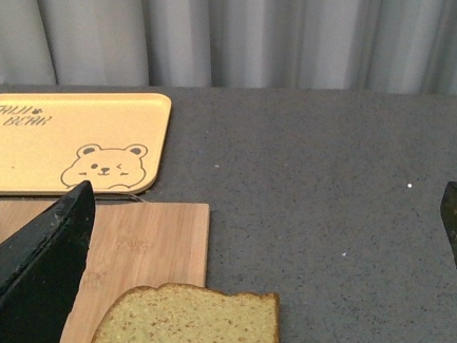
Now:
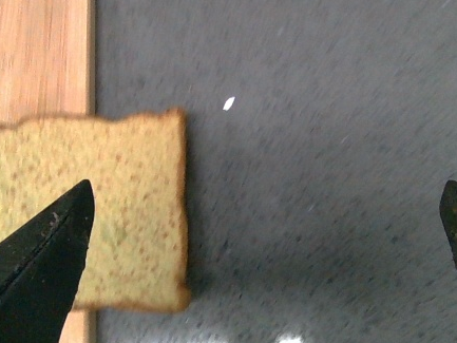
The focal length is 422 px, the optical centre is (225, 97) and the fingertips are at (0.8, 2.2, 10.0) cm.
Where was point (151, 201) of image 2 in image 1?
out of view
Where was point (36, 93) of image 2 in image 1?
[167, 271]
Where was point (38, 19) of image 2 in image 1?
[173, 222]
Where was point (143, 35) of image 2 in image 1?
[242, 244]
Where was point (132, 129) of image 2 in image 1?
[241, 302]
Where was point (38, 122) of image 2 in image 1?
[174, 288]
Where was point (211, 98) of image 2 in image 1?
[293, 295]
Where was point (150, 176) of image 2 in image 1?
[253, 340]
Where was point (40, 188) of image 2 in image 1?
[172, 335]
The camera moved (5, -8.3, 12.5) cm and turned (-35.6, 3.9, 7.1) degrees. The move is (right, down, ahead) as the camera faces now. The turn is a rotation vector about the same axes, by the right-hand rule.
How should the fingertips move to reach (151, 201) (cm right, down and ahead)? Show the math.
In image 1: out of view, so can't triangulate
Estimated depth ≈ 23.9 cm
Right of the camera = (x - centre x) · depth / focal length = (151 - 225) · 23.9 / 422 = -4.2 cm
Down from the camera = (y - centre y) · depth / focal length = (201 - 97) · 23.9 / 422 = 5.9 cm
From the fingertips = (right, down, depth) - fingertips = (-4.2, 5.9, 23.9) - (0.8, 2.2, 10.0) = (-5.0, 3.7, 13.9) cm
Is that point where the fingertips would close? no
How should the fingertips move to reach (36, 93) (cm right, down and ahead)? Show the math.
In image 1: (167, 271)
Lens distortion: small
Without the rotation = (167, 271) rotated by (35.6, -3.9, -7.1) degrees = (145, 6)
Disparity in x = 145 - 36 = 109 px
Pixels from centre = 145 - 225 = -80 px
Depth = (focal length · move right - pixels from centre · move ahead) / disparity = (422 · 5 - (-80) · 12.5) / 109 = (2110 - (-1000)) / 109 = 3110 / 109 = 28.5 cm
Right of the camera = (x - centre x) · depth / focal length = (36 - 225) · 28.5 / 422 = -12.8 cm
Down from the camera = (y - centre y) · depth / focal length = (93 - 97) · 28.5 / 422 = -0.3 cm
From the fingertips = (right, down, depth) - fingertips = (-12.8, -0.3, 28.5) - (0.8, 2.2, 10.0) = (-13.6, -2.5, 18.5) cm
Is that point where the fingertips would close? no
